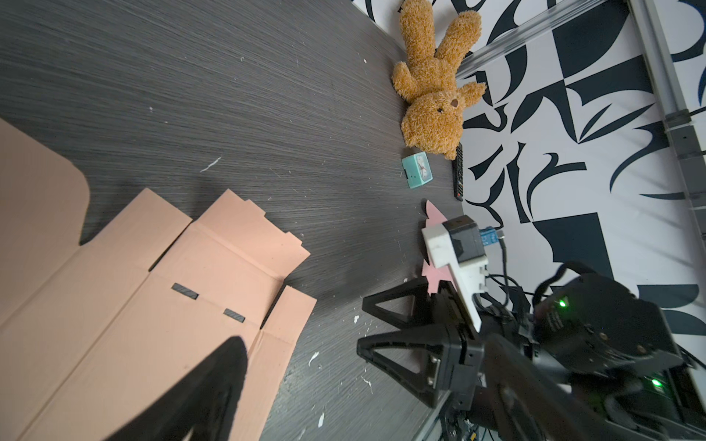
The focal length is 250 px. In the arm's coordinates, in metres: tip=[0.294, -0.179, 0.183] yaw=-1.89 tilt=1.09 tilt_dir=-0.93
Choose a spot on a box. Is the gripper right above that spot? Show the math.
Box: pixel (106, 333)
Where the gripper would land: (203, 330)
Error right in the image: about -0.057 m
Error up in the image: about 0.002 m
Image right, in the arm's axes = (cos(yaw), sin(yaw)) = (cos(-1.89), sin(-1.89)) = (-0.314, -0.949)
Image up, in the arm's axes = (-sin(yaw), cos(yaw)) = (0.949, -0.314)
Move = error right * image right + error up * image up = -0.057 * (-0.314, -0.949) + 0.002 * (0.949, -0.314) = (0.020, 0.053) m
Goal = tip + move = (0.294, -0.179) + (0.020, 0.053) = (0.314, -0.126) m
Length of the move = sqrt(0.020^2 + 0.053^2) = 0.057 m
Lined up (within 0.02 m)? 0.057 >= 0.02, so no
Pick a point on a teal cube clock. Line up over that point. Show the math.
Teal cube clock: pixel (415, 164)
Where the gripper would land: (203, 330)
Error right in the image: about 0.315 m
Error up in the image: about 0.262 m
Image right, in the arm's axes = (cos(yaw), sin(yaw)) = (cos(-1.89), sin(-1.89)) = (-0.314, -0.949)
Image up, in the arm's axes = (-sin(yaw), cos(yaw)) = (0.949, -0.314)
Move = error right * image right + error up * image up = 0.315 * (-0.314, -0.949) + 0.262 * (0.949, -0.314) = (0.150, -0.381) m
Goal = tip + move = (0.294, -0.179) + (0.150, -0.381) = (0.444, -0.560) m
Length of the move = sqrt(0.150^2 + (-0.381)^2) = 0.409 m
Lined up before the move (within 0.02 m)? 0.409 >= 0.02, so no
